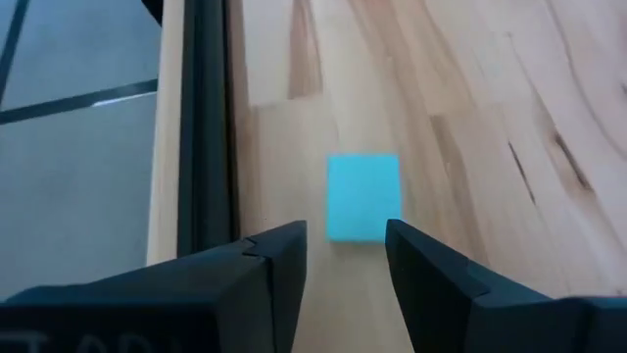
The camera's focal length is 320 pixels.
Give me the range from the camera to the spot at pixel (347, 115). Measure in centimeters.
15.5
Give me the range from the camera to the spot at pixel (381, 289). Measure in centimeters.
12.4
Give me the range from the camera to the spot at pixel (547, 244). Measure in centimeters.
12.1
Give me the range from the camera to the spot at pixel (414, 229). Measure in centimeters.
9.5
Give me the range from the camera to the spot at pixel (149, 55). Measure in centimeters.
133.0
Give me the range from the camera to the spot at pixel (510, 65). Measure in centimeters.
15.2
